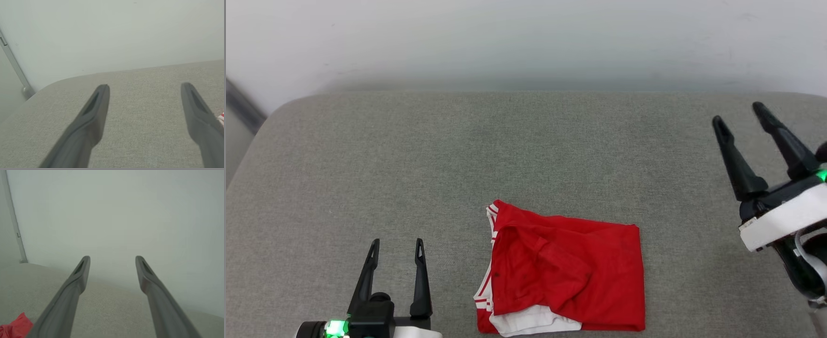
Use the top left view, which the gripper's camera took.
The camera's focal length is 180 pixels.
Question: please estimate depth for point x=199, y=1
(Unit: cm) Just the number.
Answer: 53.2

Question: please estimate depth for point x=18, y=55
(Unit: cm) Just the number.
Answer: 86.6

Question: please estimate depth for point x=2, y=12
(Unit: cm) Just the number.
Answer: 77.1

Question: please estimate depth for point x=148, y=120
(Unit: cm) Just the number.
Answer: 30.3

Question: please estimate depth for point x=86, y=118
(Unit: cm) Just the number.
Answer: 8.6

